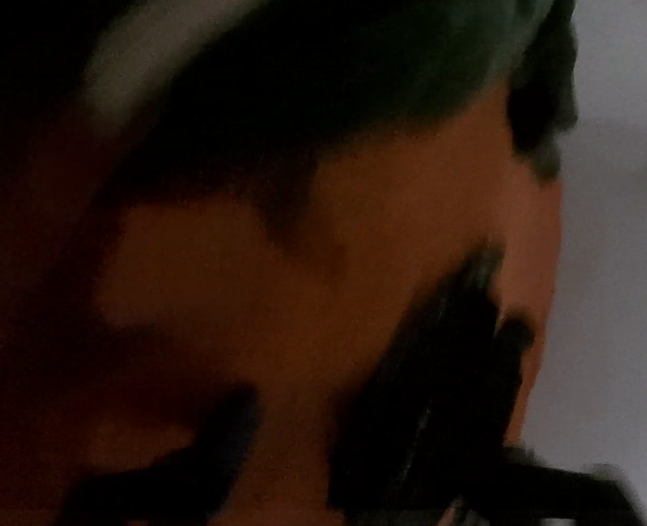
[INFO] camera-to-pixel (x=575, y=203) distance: 79 centimetres
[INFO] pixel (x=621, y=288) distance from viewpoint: 70 centimetres
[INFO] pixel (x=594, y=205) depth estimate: 74 centimetres
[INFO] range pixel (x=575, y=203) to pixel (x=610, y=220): 13 centimetres
